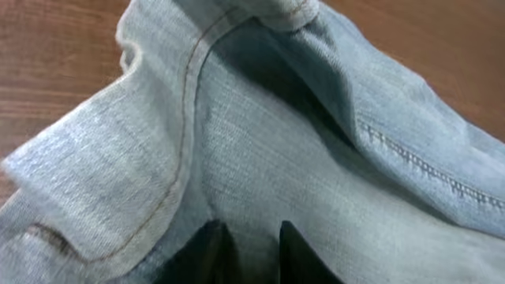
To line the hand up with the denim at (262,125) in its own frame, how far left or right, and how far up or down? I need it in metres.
It's 0.006 metres right and 0.023 metres up.

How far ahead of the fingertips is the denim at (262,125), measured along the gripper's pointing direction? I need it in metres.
Close to 0.050 metres.

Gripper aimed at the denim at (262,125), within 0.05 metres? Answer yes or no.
Yes

